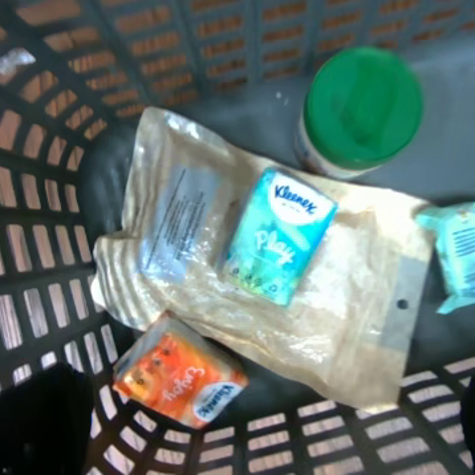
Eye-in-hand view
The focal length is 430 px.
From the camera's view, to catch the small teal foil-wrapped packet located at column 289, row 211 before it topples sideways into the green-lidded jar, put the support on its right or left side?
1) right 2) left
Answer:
1
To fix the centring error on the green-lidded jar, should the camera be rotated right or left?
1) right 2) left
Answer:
1
